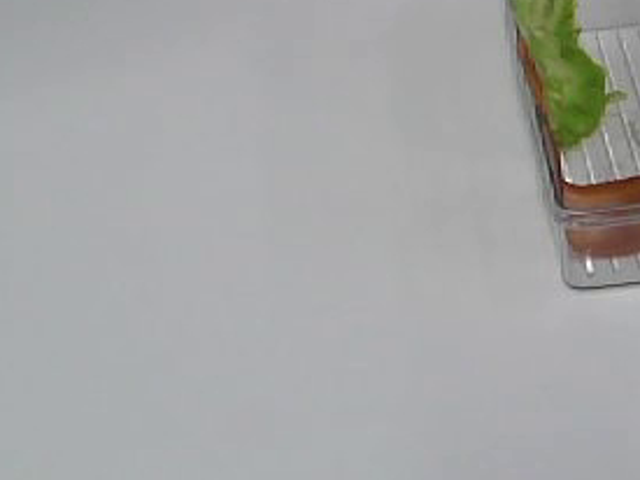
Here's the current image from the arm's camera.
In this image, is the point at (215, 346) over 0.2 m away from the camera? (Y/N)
Y
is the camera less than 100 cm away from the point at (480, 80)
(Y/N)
Y
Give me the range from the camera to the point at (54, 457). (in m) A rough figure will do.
0.44 m
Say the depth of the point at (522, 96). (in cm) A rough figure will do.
55 cm
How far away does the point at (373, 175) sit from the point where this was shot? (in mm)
527 mm
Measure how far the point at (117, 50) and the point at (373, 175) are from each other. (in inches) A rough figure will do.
7 in
